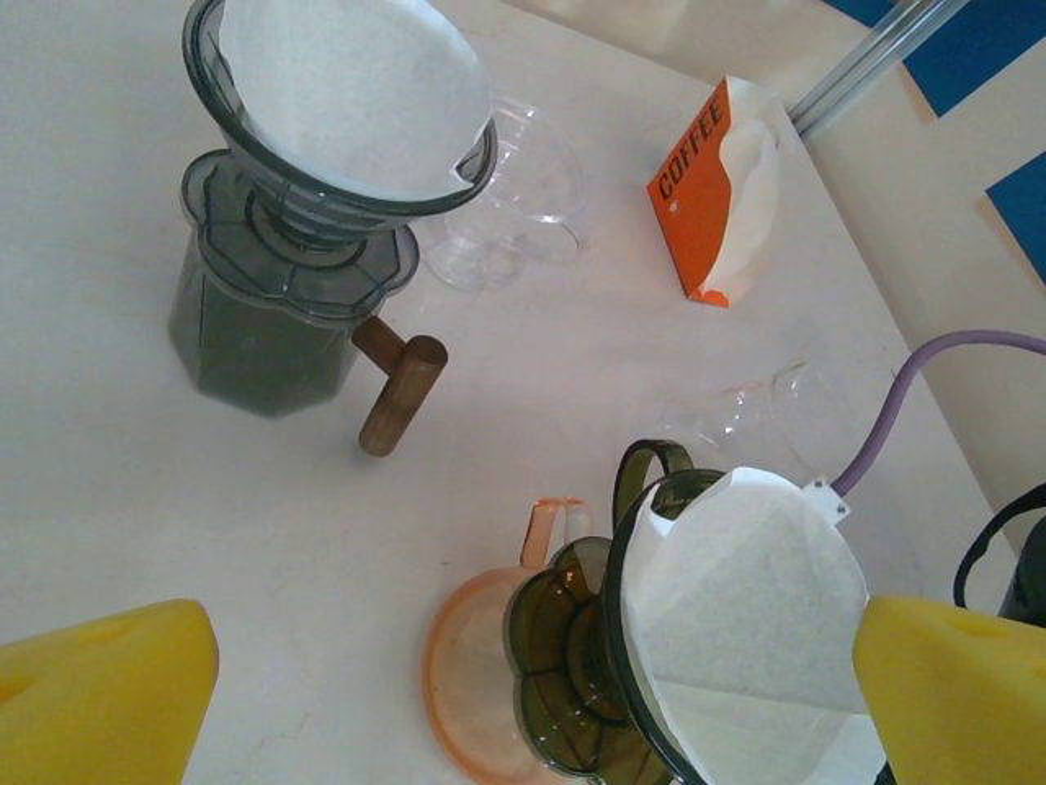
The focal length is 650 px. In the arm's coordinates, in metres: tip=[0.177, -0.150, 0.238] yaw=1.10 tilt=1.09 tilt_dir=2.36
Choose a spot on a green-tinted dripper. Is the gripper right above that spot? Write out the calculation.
Green-tinted dripper: pixel (576, 654)
Going straight down, the gripper lands at: (254, 733)
Offset right in the image ≈ 0.098 m
Offset up in the image ≈ 0.025 m
Image right, in the arm's axes = (cos(yaw), sin(yaw)) = (cos(1.10), sin(1.10)) = (0.454, 0.891)
Image up, in the arm's axes = (-sin(yaw), cos(yaw)) = (-0.891, 0.454)
Move = offset right × image right + offset up × image up = 0.098 × (0.454, 0.891) + 0.025 × (-0.891, 0.454) = (0.022, 0.099) m
Goal = tip + move = (0.177, -0.150) + (0.022, 0.099) = (0.199, -0.051) m
Length of the move = √(0.022² + 0.099²) = 0.101 m
Lined up (within 0.02 m)? 0.101 ≥ 0.02, so no
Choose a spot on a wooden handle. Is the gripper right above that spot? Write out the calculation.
Wooden handle: pixel (401, 393)
Going straight down, the gripper lands at: (254, 733)
Offset right in the image ≈ 0.023 m
Offset up in the image ≈ 0.132 m
Image right, in the arm's axes = (cos(yaw), sin(yaw)) = (cos(1.10), sin(1.10)) = (0.454, 0.891)
Image up, in the arm's axes = (-sin(yaw), cos(yaw)) = (-0.891, 0.454)
Move = offset right × image right + offset up × image up = 0.023 × (0.454, 0.891) + 0.132 × (-0.891, 0.454) = (-0.107, 0.080) m
Goal = tip + move = (0.177, -0.150) + (-0.107, 0.080) = (0.070, -0.070) m
Length of the move = √((-0.107)² + 0.080²) = 0.134 m
Lined up (within 0.02 m)? 0.134 ≥ 0.02, so no
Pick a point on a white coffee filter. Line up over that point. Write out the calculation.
White coffee filter: pixel (752, 605)
Going straight down, the gripper lands at: (254, 733)
Offset right in the image ≈ 0.102 m
Offset up in the image ≈ 0.025 m
Image right, in the arm's axes = (cos(yaw), sin(yaw)) = (cos(1.10), sin(1.10)) = (0.454, 0.891)
Image up, in the arm's axes = (-sin(yaw), cos(yaw)) = (-0.891, 0.454)
Move = offset right × image right + offset up × image up = 0.102 × (0.454, 0.891) + 0.025 × (-0.891, 0.454) = (0.024, 0.102) m
Goal = tip + move = (0.177, -0.150) + (0.024, 0.102) = (0.201, -0.048) m
Length of the move = √(0.024² + 0.102²) = 0.105 m
Lined up before moving (within 0.02 m)? 0.105 ≥ 0.02, so no
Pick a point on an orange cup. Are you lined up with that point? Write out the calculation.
Orange cup: pixel (466, 646)
Going straight down, the gripper lands at: (254, 733)
Offset right in the image ≈ 0.092 m
Offset up in the image ≈ 0.041 m
Image right, in the arm's axes = (cos(yaw), sin(yaw)) = (cos(1.10), sin(1.10)) = (0.454, 0.891)
Image up, in the arm's axes = (-sin(yaw), cos(yaw)) = (-0.891, 0.454)
Move = offset right × image right + offset up × image up = 0.092 × (0.454, 0.891) + 0.041 × (-0.891, 0.454) = (0.005, 0.101) m
Goal = tip + move = (0.177, -0.150) + (0.005, 0.101) = (0.182, -0.049) m
Length of the move = √(0.005² + 0.101²) = 0.101 m
Lined up (within 0.02 m)? 0.101 ≥ 0.02, so no
